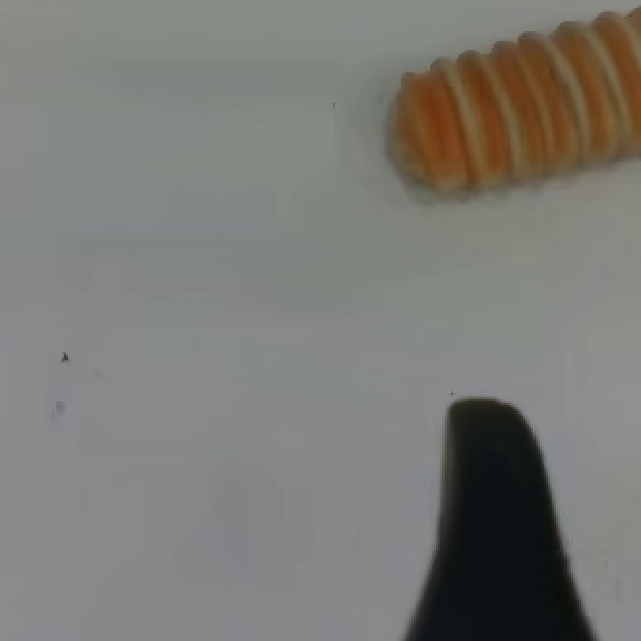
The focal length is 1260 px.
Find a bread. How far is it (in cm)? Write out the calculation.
Position in the image: (590, 94)
Edges: (540, 36), (574, 166)
Size in the image = √((574 - 540)² + (166 - 36)²) = 134 px
Actual size ≈ 5.8 cm
Distance from the camera = focal length · actual size / size in the image = 1260 · 5.8 / 134 = 54.5 cm
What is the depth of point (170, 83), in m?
0.567
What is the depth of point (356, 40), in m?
0.581
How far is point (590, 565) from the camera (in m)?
0.472
